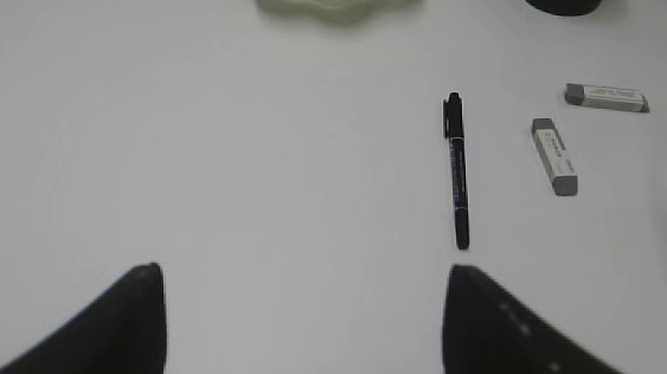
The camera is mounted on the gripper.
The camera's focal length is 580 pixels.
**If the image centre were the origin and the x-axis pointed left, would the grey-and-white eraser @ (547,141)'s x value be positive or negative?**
negative

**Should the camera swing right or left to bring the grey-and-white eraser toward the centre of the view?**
right

